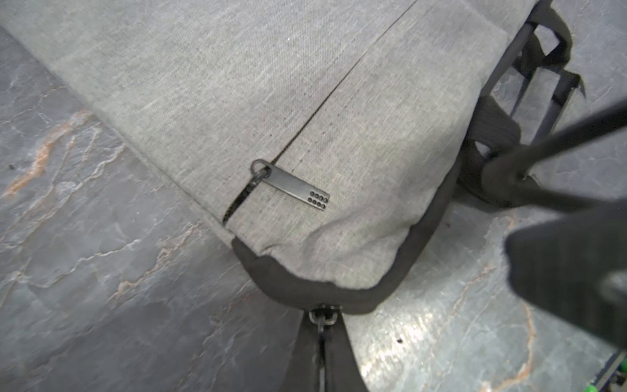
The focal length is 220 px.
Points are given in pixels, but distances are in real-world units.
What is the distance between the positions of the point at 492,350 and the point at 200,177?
0.184m

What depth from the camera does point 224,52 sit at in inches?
4.76

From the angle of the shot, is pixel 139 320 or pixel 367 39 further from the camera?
pixel 367 39

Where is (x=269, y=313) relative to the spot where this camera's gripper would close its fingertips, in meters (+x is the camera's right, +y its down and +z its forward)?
(-0.024, 0.010, 0.024)

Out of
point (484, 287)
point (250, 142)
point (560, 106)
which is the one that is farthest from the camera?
point (560, 106)

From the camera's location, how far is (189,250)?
125mm

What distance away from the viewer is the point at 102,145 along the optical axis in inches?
5.46

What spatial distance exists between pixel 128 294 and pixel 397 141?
0.528ft

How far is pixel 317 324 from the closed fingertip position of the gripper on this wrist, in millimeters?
16

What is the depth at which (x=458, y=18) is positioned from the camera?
151 mm

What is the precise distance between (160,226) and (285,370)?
102 millimetres

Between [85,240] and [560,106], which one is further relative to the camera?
[560,106]

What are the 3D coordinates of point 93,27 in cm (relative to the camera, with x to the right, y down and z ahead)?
(-13.1, -9.2, 13.0)

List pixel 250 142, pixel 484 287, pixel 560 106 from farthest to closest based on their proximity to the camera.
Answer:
pixel 560 106
pixel 484 287
pixel 250 142

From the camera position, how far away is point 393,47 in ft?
0.440

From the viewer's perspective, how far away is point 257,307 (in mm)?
119

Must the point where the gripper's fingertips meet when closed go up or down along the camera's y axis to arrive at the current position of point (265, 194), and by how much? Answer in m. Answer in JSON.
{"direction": "up", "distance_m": 0.050}

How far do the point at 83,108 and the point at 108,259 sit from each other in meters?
0.097

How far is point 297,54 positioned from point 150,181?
0.113m

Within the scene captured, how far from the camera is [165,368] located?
0.353ft

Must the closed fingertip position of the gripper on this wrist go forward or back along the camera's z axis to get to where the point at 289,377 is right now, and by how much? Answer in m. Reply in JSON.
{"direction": "back", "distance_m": 0.036}

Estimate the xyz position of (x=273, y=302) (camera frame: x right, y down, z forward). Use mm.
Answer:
(-22, 56, 120)

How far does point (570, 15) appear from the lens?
0.218 metres

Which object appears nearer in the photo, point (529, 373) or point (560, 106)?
point (529, 373)

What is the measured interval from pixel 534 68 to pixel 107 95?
0.300 m

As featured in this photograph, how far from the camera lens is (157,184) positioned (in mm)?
133

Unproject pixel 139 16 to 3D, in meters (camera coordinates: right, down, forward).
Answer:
(-0.103, -0.098, 0.130)
